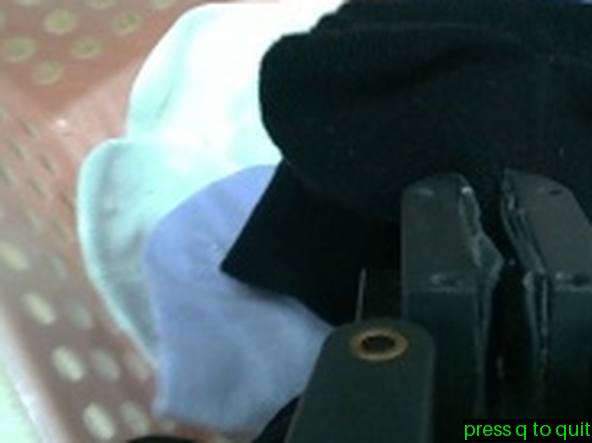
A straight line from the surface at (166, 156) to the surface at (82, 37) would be 2 inches long.
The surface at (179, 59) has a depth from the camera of 10 inches.
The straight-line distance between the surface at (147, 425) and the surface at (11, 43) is 5 inches.
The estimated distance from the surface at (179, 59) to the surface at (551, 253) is 8 inches.
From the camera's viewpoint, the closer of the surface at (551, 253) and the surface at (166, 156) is the surface at (551, 253).
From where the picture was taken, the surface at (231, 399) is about 8 inches away.
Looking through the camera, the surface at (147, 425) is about 7 inches away.
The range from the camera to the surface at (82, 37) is 10 inches.
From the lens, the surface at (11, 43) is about 9 inches away.
